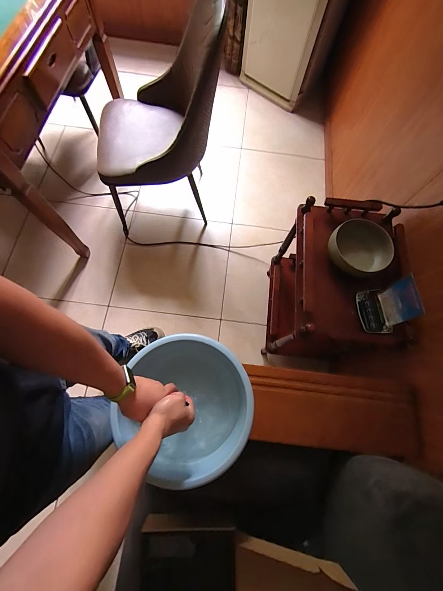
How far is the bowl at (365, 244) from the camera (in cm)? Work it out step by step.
Opposite edges: (327, 247), (394, 247)
Actual size ~ 21.7 cm
Size in the image = 394 - 327 = 67 px
Focal length ~ 250 px
Distance = focal length * actual size / size in the image = 250 * 21.7 / 67 = 81.0 cm
